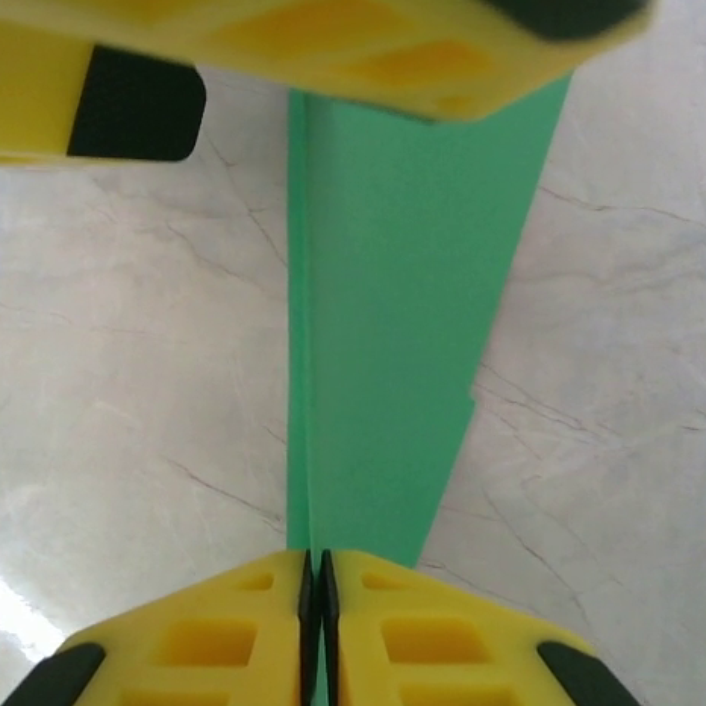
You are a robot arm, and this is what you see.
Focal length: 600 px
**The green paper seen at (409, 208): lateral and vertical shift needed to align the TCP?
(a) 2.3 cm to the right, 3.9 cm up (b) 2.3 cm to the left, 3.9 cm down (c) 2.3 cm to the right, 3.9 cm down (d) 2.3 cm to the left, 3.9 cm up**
(a) 2.3 cm to the right, 3.9 cm up

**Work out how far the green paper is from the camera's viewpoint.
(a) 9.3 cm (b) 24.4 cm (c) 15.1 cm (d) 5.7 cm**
(c) 15.1 cm

